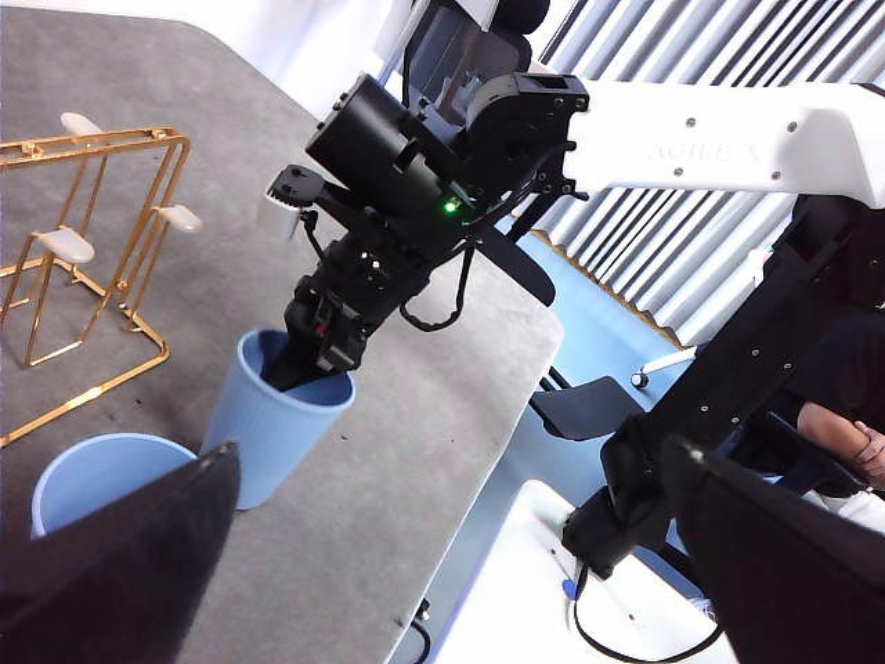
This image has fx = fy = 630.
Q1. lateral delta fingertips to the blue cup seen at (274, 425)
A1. The lateral move that lines the hand up with the blue cup seen at (274, 425) is 10.9 centimetres left.

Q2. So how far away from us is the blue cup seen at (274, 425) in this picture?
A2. In this image, the depth of the blue cup seen at (274, 425) is roughly 38.6 centimetres.

